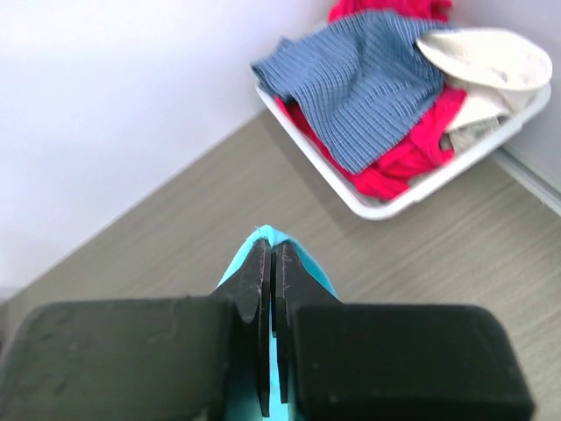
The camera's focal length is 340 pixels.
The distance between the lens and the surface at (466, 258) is 0.430m.
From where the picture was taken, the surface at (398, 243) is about 0.471m away.
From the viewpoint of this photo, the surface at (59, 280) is 0.716m away.
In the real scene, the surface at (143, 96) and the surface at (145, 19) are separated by 0.121m, point to point.
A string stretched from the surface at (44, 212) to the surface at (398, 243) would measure 0.632m.
